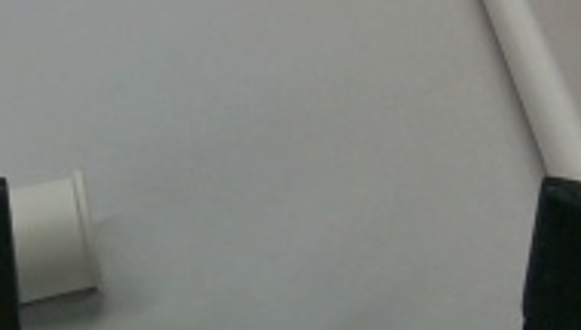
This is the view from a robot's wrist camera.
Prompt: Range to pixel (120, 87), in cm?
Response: 18.6 cm

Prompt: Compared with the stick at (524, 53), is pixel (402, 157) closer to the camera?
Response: Yes

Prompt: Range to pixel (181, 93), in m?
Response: 0.187 m

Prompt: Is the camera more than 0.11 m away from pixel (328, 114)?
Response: Yes

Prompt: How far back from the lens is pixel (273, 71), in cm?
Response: 19.7 cm

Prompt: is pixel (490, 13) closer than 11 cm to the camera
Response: No

